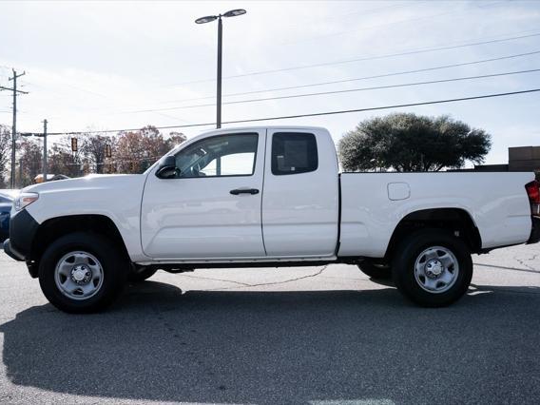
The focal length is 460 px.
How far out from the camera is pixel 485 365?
3.40m

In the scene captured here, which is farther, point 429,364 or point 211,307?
point 211,307

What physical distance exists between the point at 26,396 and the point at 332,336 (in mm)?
2466

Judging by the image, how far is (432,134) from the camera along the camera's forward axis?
42472 millimetres

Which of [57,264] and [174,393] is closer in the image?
[174,393]

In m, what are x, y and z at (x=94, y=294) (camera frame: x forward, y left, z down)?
(5.12, 1.95, 1.02)

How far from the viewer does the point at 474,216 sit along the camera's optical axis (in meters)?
5.14

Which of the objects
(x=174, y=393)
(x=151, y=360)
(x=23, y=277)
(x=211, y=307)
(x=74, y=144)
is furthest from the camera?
(x=74, y=144)

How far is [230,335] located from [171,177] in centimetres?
193

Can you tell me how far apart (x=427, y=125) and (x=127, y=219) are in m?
42.1

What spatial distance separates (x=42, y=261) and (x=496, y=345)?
4.64m

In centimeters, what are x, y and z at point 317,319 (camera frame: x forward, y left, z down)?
(475, -49, 123)

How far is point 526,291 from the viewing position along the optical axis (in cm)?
594

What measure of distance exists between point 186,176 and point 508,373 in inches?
145

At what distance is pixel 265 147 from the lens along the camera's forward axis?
5292 mm

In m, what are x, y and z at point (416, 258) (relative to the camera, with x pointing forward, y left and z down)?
(5.08, -1.65, 0.63)

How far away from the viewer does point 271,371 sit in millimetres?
3403

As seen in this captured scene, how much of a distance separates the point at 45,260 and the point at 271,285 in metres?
3.01

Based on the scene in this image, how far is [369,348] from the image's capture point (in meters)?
3.83

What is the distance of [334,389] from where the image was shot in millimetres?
3062

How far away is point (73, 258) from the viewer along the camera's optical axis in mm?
5218

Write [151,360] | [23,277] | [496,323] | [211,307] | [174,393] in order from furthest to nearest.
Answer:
[23,277] → [211,307] → [496,323] → [151,360] → [174,393]
